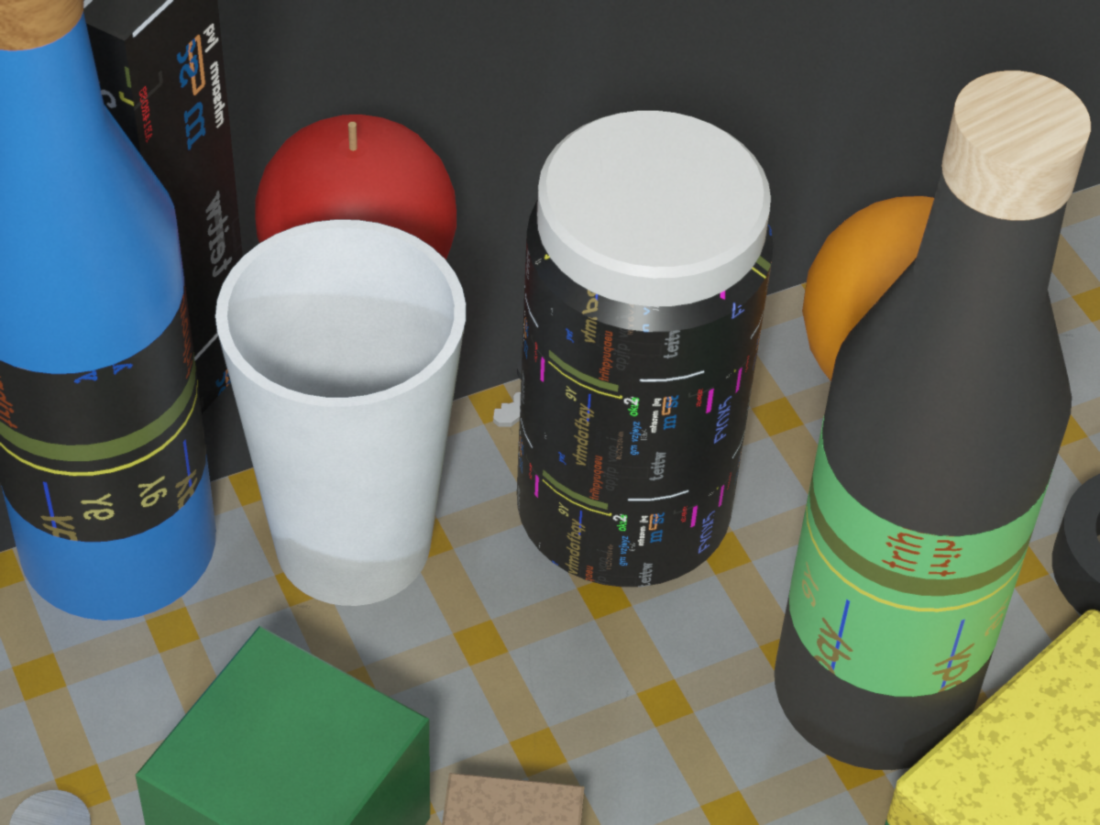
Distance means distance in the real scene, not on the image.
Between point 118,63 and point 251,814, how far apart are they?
0.658 feet

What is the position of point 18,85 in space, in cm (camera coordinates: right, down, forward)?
(-12.5, -7.7, 55.8)

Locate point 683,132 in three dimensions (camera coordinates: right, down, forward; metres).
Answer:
(0.036, -0.076, 0.640)

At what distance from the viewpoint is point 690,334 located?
624 mm

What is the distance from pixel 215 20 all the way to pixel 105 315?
0.10 metres

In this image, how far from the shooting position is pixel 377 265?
671 millimetres

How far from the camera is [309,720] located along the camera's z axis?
62.2 cm

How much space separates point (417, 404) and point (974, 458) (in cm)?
15.3

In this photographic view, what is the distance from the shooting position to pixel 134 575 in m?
0.69

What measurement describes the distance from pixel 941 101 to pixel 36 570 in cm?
37.2

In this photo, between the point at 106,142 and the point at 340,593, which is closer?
the point at 106,142

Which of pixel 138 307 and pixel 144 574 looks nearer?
pixel 138 307

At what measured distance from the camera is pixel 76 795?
2.193 feet

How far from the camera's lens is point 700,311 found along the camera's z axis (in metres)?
0.62

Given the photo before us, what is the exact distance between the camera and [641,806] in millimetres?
672

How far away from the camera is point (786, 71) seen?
86.7 cm

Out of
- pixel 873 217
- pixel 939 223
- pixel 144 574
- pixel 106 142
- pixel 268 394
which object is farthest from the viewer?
pixel 873 217
